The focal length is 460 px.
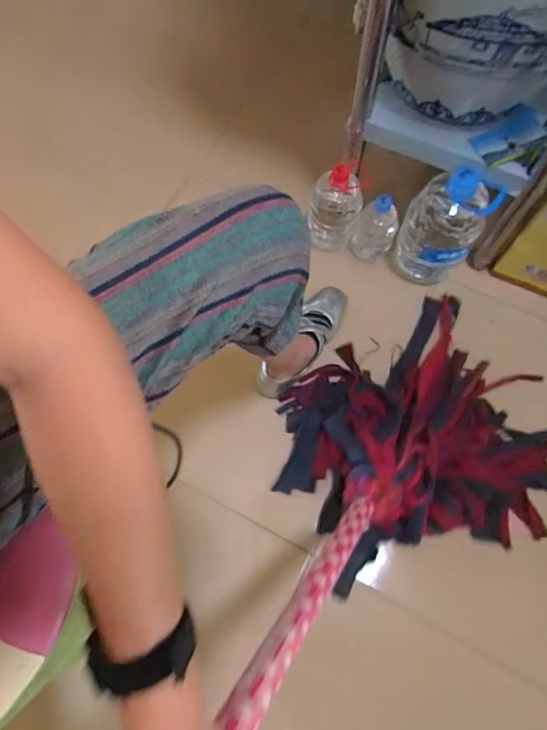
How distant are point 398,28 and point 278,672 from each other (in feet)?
2.922

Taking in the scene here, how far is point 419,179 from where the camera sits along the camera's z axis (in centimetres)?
107.0

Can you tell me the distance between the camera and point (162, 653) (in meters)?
0.272

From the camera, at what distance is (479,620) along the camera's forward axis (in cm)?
74.5

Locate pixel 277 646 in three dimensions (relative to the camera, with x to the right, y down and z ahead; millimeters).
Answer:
(3, 258, 421)

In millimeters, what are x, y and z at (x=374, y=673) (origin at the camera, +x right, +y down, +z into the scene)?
(168, 512, 759)

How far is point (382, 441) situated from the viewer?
30.26 inches

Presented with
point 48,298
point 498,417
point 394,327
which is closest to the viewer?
point 48,298

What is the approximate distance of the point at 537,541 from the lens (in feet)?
2.539

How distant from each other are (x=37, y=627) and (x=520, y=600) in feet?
2.307

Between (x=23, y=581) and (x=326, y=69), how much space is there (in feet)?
4.256

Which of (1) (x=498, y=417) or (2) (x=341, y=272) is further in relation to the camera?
(2) (x=341, y=272)

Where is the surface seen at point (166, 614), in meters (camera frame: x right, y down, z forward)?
(-0.064, 0.151, 0.277)

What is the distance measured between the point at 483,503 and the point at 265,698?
1.718 feet

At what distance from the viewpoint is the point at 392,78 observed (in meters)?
0.831

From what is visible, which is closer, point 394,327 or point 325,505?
point 325,505

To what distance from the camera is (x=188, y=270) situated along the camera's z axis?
34.9 cm

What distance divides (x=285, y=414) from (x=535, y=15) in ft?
2.313

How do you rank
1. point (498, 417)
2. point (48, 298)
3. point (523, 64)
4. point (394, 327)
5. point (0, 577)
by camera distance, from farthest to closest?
1. point (394, 327)
2. point (498, 417)
3. point (523, 64)
4. point (0, 577)
5. point (48, 298)

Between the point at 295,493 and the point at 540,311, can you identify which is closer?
the point at 295,493

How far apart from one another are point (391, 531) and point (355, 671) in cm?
25.0

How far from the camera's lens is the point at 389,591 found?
2.615 feet

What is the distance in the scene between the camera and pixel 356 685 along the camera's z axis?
0.755 metres
